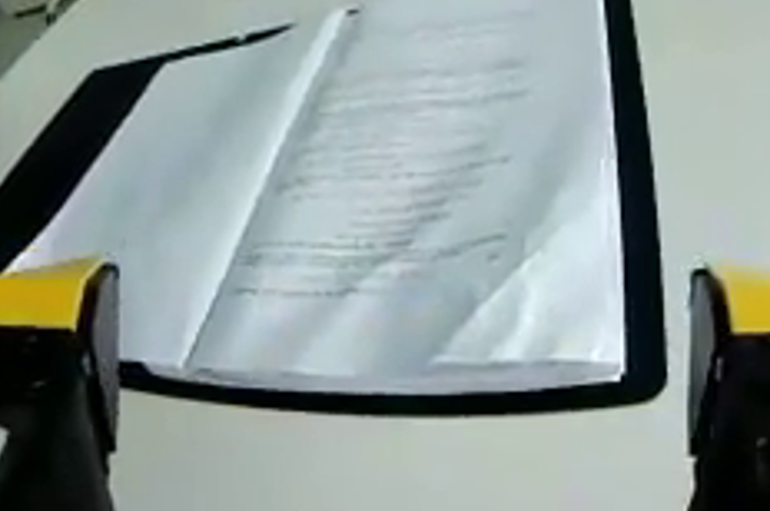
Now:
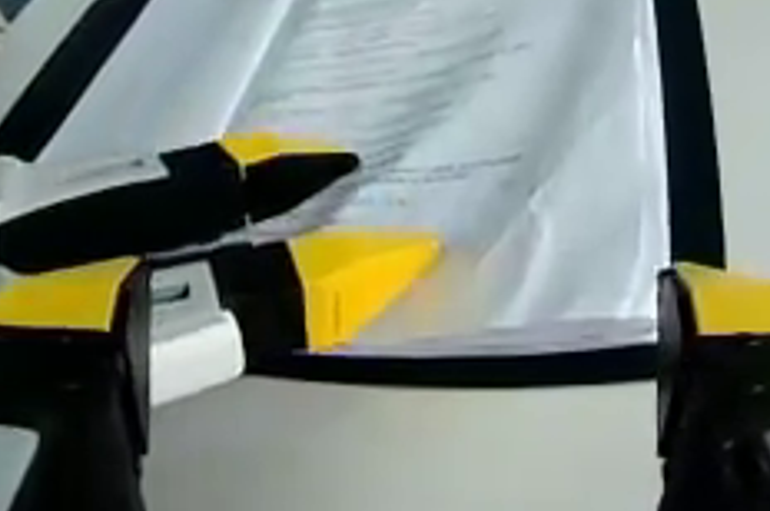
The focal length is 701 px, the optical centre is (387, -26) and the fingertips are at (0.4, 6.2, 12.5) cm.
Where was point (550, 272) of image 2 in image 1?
[536, 324]
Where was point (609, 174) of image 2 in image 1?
[581, 251]
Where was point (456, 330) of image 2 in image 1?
[456, 368]
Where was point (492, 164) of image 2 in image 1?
[485, 241]
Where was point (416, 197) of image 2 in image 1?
[424, 270]
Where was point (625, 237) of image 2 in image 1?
[595, 300]
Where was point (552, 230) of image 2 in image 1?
[537, 293]
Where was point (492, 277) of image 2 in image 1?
[488, 325]
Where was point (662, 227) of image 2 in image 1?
[620, 294]
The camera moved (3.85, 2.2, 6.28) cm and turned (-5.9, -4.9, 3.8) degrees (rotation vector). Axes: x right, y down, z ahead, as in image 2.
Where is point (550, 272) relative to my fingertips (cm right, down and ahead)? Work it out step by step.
In image 1: (536, 324)
Lens distortion: too large to triangulate
Depth ≈ 16.7 cm
Right of the camera ≈ 4.2 cm
Down from the camera ≈ 7.7 cm
From the fingertips = (right, down, depth) − fingertips = (4.2, 7.7, 16.7) − (0.4, 6.2, 12.5) = (3.8, 1.5, 4.2) cm
Would the fingertips close on that exact spot? no
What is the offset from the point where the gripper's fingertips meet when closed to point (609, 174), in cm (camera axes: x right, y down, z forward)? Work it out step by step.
In image 1: (581, 251)
Lens distortion: too large to triangulate
Depth ≈ 18.5 cm
Right of the camera ≈ 6.2 cm
Down from the camera ≈ 5.6 cm
From the fingertips = (right, down, depth) − fingertips = (6.2, 5.6, 18.5) − (0.4, 6.2, 12.5) = (5.8, -0.6, 6.0) cm
Would the fingertips close on that exact spot? no
